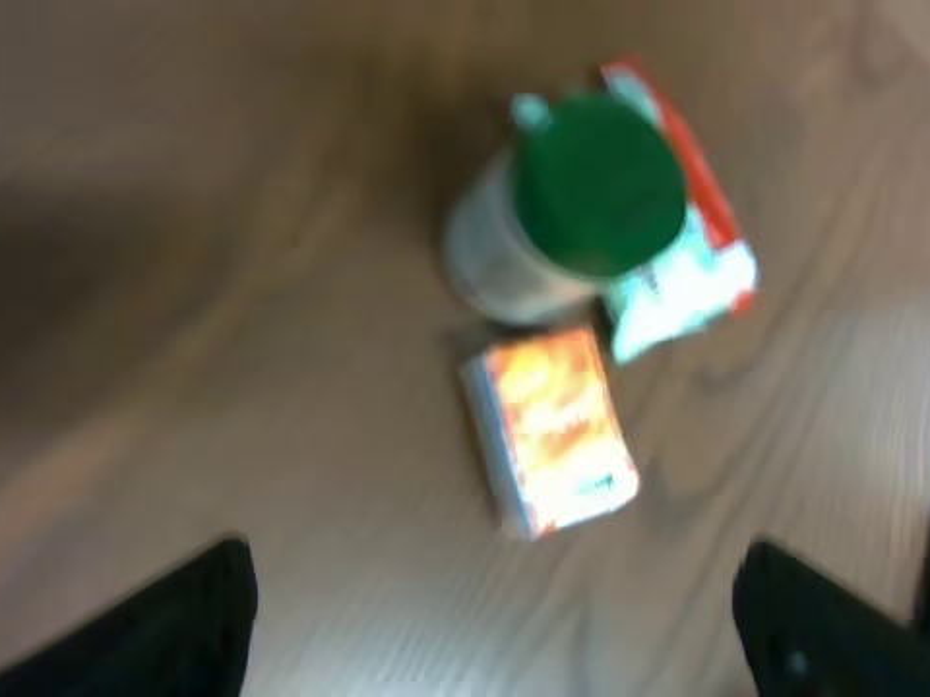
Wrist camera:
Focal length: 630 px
> How far ahead of the fingertips is the white packet at <690, 262>, measured along the gripper's pointing direction?
225 millimetres
> How far should the hand move laterally to line up with the white packet at <690, 262>?
98 millimetres right
